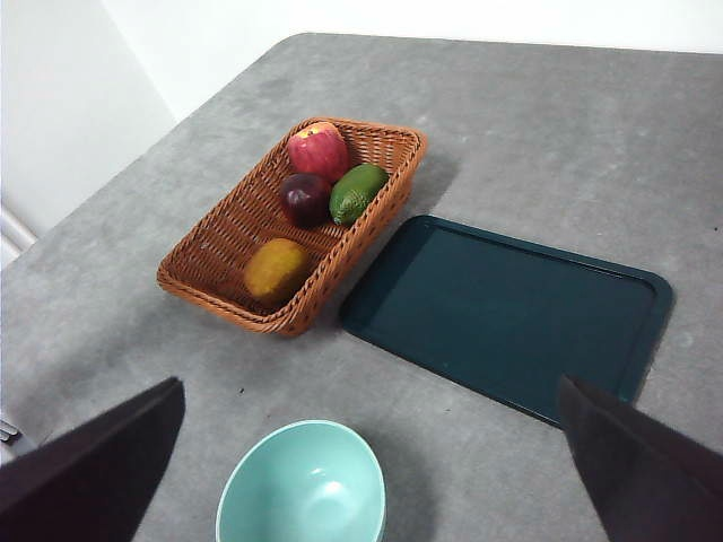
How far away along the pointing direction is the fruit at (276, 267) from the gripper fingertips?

36.3 cm

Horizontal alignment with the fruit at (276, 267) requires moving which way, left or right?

Left

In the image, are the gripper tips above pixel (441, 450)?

Yes

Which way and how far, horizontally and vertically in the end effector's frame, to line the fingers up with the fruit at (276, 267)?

Left: 9.3 cm; down: 10.6 cm

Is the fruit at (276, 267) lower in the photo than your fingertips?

No

